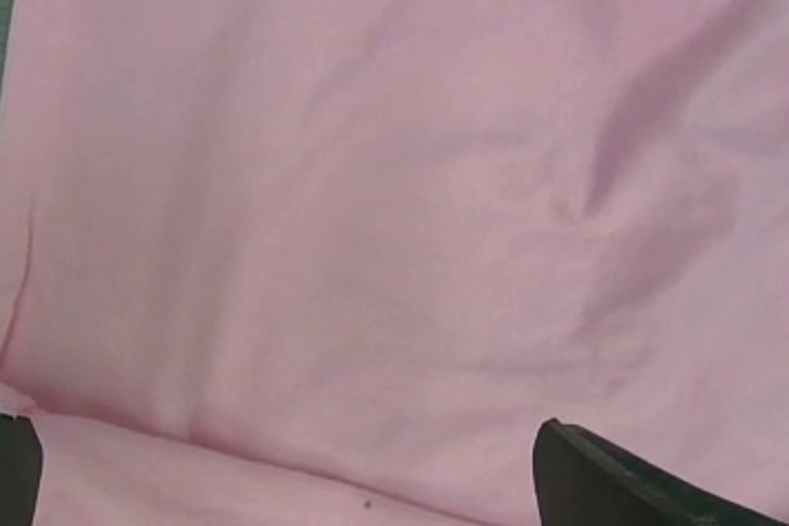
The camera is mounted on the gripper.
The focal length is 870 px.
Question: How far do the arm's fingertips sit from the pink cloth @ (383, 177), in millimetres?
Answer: 157

